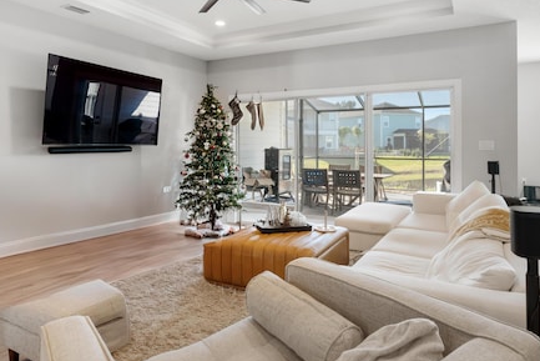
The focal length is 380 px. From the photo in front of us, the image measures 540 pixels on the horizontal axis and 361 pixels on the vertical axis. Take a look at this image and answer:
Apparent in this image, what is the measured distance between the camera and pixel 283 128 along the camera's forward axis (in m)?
6.29

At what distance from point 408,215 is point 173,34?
396cm

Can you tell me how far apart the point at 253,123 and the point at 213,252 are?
3.53 meters

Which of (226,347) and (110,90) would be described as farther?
(110,90)

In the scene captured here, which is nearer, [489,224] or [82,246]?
[489,224]

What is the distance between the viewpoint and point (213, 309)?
2.85 meters

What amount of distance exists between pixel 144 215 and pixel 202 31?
9.66 ft

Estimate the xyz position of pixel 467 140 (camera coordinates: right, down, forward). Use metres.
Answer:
(2.58, -0.53, 4.94)

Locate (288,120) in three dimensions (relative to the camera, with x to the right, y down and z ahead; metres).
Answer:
(0.31, -1.00, 6.24)

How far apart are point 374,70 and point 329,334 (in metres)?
4.87

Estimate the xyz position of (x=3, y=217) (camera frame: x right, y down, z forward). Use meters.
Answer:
(-2.90, 0.40, 4.16)

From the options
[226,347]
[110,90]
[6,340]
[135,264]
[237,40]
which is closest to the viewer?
[226,347]

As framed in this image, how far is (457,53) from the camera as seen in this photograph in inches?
194

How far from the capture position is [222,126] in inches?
223

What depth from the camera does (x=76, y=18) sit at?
14.9ft

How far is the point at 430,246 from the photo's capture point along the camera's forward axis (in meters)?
3.10

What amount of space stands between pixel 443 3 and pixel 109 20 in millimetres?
4089

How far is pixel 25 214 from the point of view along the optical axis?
4.35 meters

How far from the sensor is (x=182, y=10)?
15.9ft

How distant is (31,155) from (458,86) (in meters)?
5.35

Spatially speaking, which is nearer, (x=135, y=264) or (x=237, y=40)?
(x=135, y=264)

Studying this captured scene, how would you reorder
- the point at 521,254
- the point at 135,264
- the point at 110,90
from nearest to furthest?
1. the point at 521,254
2. the point at 135,264
3. the point at 110,90

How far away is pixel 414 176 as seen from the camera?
18.0 ft
